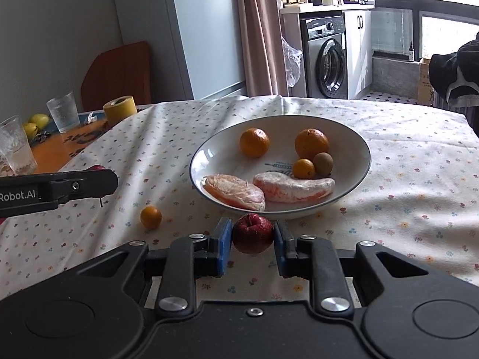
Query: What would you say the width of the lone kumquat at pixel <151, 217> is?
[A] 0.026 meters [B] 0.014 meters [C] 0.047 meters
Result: A
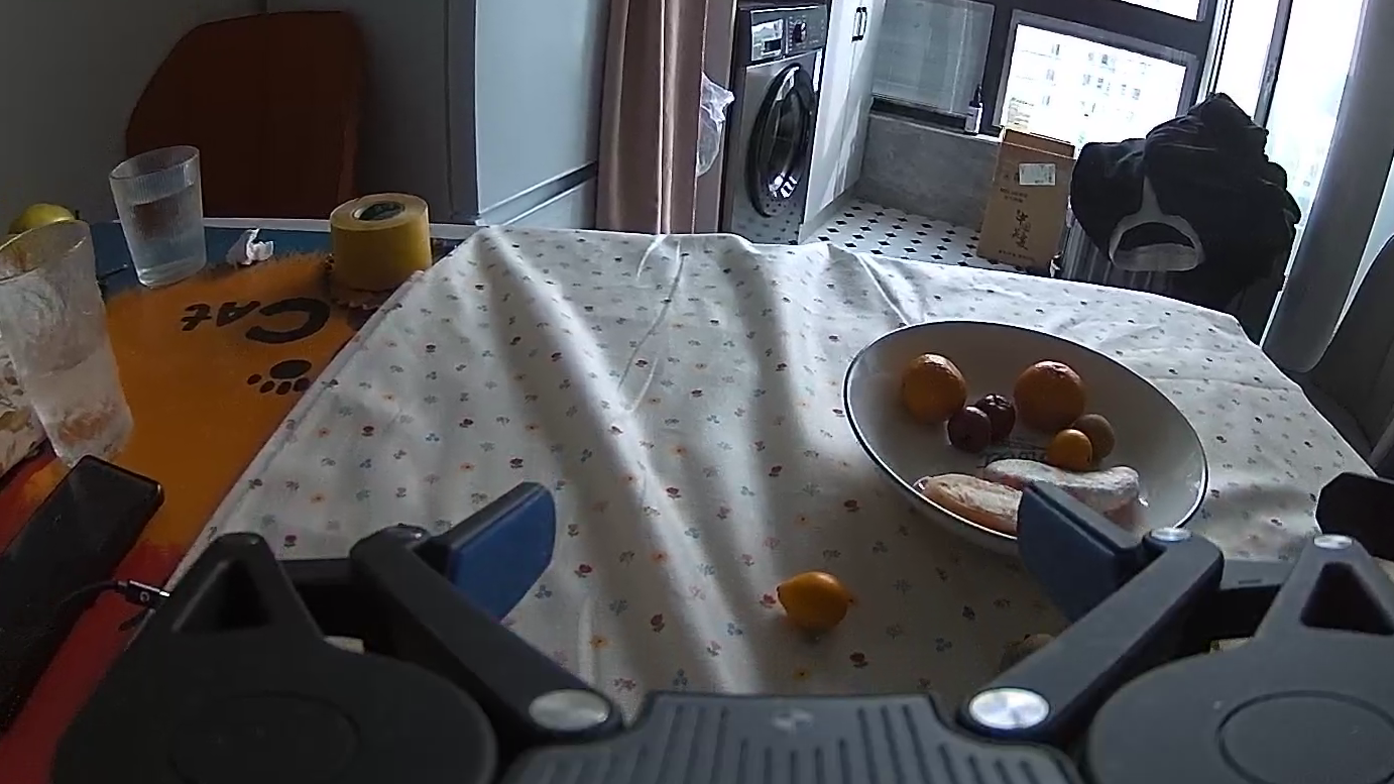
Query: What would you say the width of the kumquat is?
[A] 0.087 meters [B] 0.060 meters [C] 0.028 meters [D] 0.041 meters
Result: C
